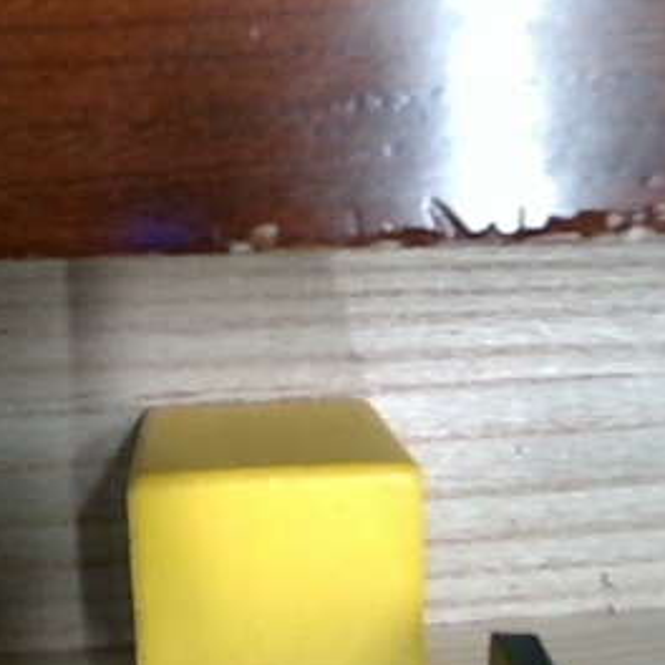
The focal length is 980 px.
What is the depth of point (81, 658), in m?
0.206
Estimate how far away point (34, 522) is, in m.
0.206
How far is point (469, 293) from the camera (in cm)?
20.9
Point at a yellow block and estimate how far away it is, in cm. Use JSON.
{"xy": [278, 512], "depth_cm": 16.1}
